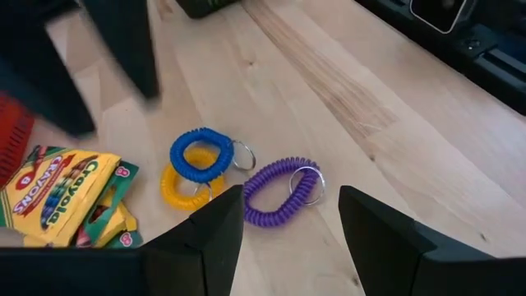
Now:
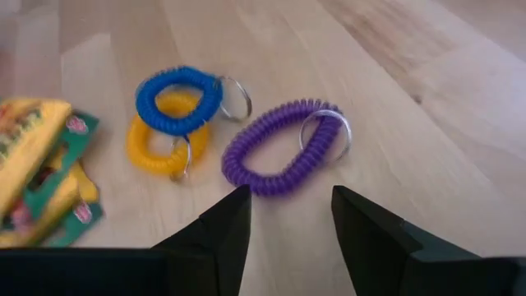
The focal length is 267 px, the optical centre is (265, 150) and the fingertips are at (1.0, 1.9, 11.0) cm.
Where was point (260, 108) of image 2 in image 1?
[261, 162]
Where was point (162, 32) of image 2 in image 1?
[186, 100]
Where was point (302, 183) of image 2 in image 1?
[291, 218]
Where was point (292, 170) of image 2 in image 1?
[284, 208]
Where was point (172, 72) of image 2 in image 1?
[195, 132]
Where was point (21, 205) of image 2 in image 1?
[82, 234]
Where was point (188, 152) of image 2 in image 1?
[210, 195]
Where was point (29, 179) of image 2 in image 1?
[87, 214]
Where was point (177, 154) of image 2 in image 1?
[200, 196]
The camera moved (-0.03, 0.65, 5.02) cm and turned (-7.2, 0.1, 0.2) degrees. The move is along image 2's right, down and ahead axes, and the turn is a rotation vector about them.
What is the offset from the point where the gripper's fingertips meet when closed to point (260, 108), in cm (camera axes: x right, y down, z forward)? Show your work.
Match in image 1: (261, 162)
Lens distortion: small
Without the rotation = (261, 162) rotated by (7.2, -0.1, -0.2) degrees = (261, 128)
Disparity in y = 128 - 108 = 20 px
Pixels from centre = 128 - 150 = -22 px
Depth = (focal length · move down - pixels from centre · move ahead) / disparity = (267 · 0.65 - (-22) · 5.02) / 20 = (173.55 - (-110.44)) / 20 = 283.99 / 20 = 14.2 cm
Right of the camera = (x - centre x) · depth / focal length = (260 - 265) · 14.2 / 267 = -0.3 cm
Down from the camera = (y - centre y) · depth / focal length = (108 - 150) · 14.2 / 267 = -2.2 cm
From the fingertips = (right, down, depth) - fingertips = (-0.3, -2.2, 14.2) - (1.0, 1.9, 11.0) = (-1.3, -4.1, 3.2) cm
Between the fingers? no
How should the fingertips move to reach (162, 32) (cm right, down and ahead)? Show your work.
Match in image 1: (186, 100)
Lens distortion: small
Without the rotation = (186, 100) rotated by (7.2, -0.1, -0.2) degrees = (183, 64)
Disparity in y = 64 - 32 = 32 px
Pixels from centre = 64 - 150 = -86 px
Depth = (focal length · move down - pixels from centre · move ahead) / disparity = (267 · 0.65 - (-86) · 5.02) / 32 = (173.55 - (-431.72)) / 32 = 605.27 / 32 = 18.9 cm
Right of the camera = (x - centre x) · depth / focal length = (162 - 265) · 18.9 / 267 = -7.3 cm
Down from the camera = (y - centre y) · depth / focal length = (32 - 150) · 18.9 / 267 = -8.4 cm
From the fingertips = (right, down, depth) - fingertips = (-7.3, -8.4, 18.9) - (1.0, 1.9, 11.0) = (-8.3, -10.3, 7.9) cm
Between the fingers? no
